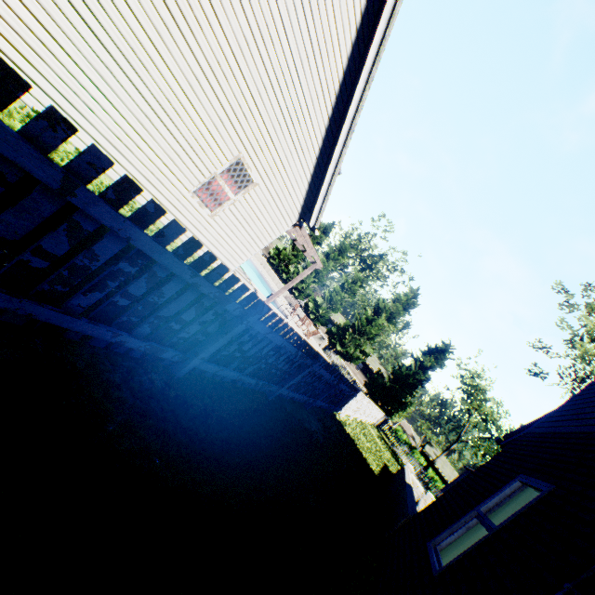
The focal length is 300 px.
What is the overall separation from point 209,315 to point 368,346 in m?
34.3

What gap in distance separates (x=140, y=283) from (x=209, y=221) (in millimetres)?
6109

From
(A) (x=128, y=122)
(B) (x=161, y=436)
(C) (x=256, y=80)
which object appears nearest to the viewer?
(B) (x=161, y=436)

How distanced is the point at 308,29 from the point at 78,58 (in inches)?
165

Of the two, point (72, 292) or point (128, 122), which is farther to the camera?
point (128, 122)

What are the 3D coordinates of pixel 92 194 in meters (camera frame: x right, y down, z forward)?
(-1.11, -0.56, 1.61)

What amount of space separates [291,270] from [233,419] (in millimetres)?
36918

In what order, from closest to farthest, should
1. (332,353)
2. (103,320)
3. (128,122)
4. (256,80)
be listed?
1. (103,320)
2. (128,122)
3. (256,80)
4. (332,353)

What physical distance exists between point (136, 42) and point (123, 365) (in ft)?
17.3

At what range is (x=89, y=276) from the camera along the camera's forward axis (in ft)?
9.36

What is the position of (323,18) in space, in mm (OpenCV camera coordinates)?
(530, -5587, 5949)

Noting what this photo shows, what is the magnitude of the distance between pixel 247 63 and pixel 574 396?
9.03 metres

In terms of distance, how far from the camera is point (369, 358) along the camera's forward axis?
2215 inches

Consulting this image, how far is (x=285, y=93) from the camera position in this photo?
21.7 ft

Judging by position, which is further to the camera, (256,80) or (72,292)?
(256,80)

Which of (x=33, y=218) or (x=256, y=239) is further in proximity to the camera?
(x=256, y=239)

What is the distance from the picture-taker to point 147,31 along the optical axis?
15.6 ft

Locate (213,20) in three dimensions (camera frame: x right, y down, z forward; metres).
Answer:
(-1.44, -4.74, 5.09)

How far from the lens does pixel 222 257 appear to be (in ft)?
29.9

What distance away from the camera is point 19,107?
171 inches

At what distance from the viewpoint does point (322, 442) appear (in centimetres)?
712

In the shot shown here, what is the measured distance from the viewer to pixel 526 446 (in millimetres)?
4953

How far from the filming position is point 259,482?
3150mm
